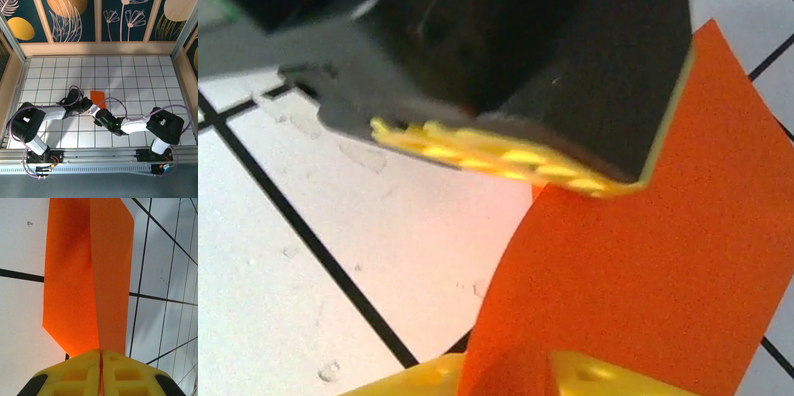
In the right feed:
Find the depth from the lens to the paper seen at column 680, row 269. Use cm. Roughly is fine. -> about 16 cm
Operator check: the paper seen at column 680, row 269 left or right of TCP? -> right
